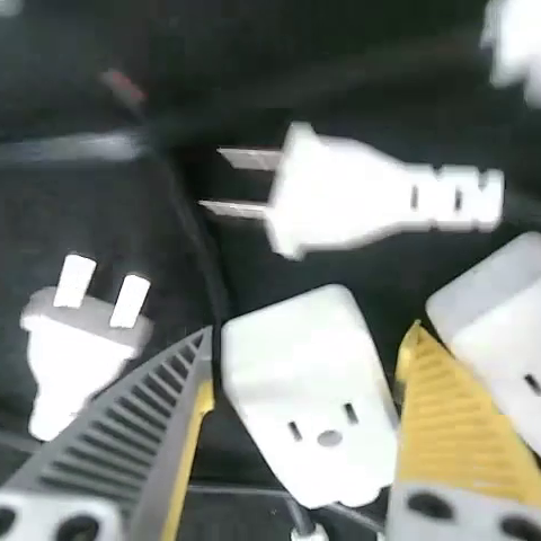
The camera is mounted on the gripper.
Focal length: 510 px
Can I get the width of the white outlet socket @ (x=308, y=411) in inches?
1.2

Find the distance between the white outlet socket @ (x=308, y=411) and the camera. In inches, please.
4.2

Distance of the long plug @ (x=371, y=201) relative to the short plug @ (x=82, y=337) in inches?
2.6

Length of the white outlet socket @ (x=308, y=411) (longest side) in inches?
2.0

